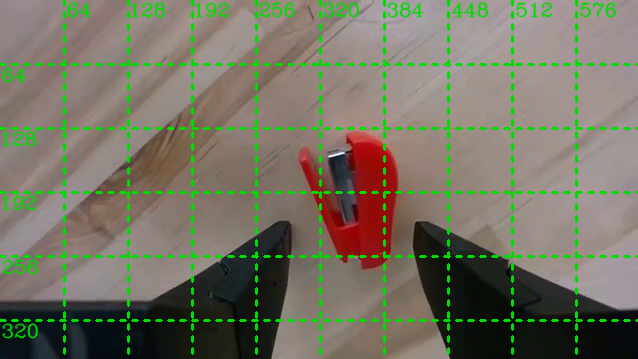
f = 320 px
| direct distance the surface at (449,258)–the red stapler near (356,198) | 3 centimeters |
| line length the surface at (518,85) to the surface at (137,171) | 12 centimeters |
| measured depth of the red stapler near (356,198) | 9 centimeters |
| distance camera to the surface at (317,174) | 10 centimeters |
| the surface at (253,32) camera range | 9 centimeters |
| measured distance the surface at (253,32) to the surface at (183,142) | 4 centimeters |
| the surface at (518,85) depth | 10 centimeters |
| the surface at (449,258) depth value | 8 centimeters |
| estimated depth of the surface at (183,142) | 10 centimeters |
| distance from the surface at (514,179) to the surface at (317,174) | 7 centimeters |
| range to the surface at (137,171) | 10 centimeters |
